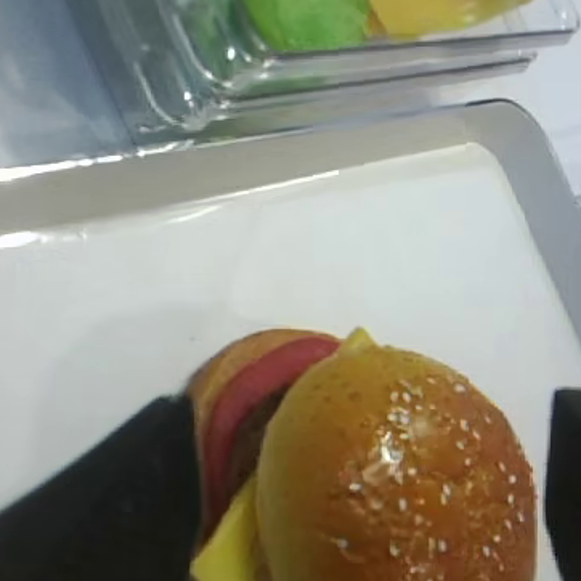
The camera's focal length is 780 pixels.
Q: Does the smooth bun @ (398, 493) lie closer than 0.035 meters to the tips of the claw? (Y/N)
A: N.
